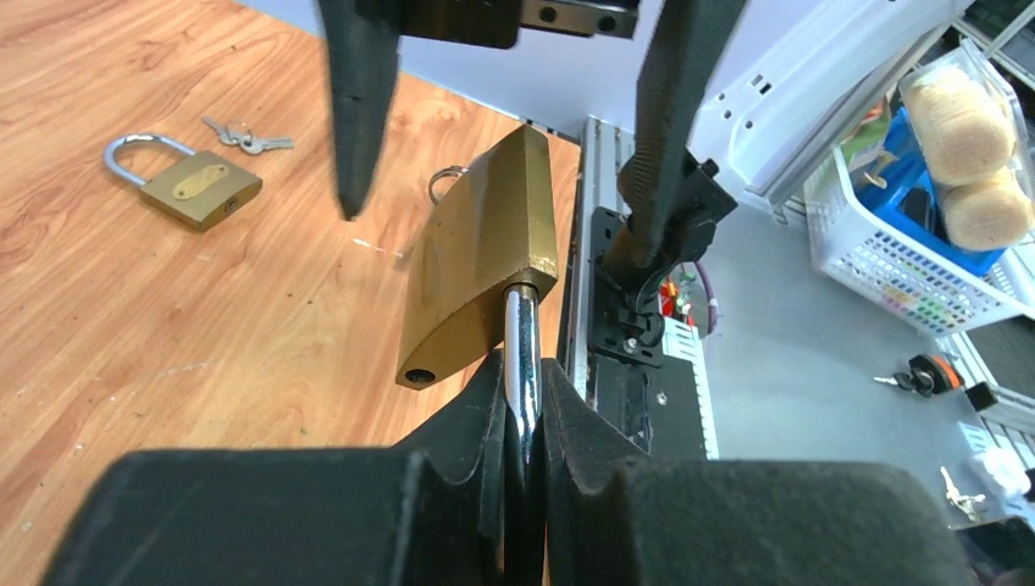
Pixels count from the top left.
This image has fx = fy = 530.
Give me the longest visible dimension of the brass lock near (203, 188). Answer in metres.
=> 0.107
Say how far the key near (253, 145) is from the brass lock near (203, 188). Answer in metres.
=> 0.082
